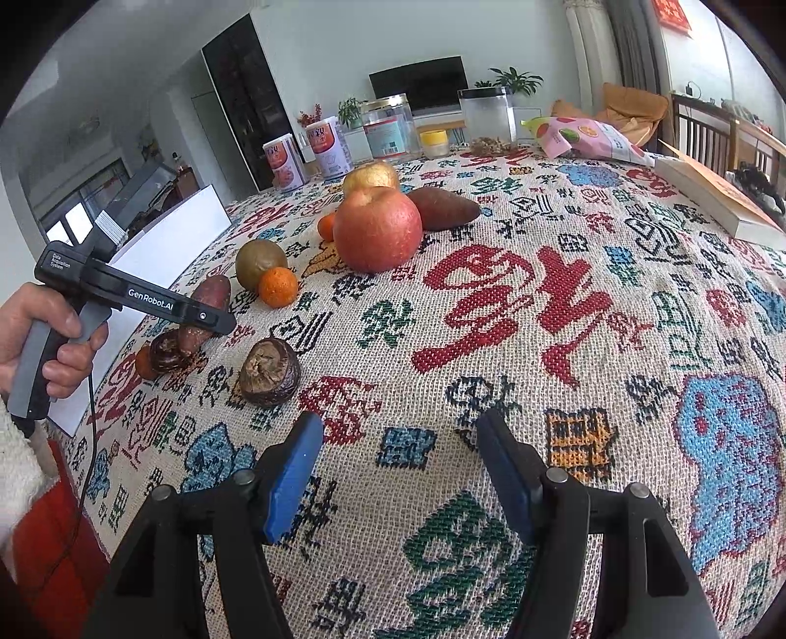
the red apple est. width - 64 millimeters
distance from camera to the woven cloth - 149 millimeters
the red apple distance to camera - 194 millimeters
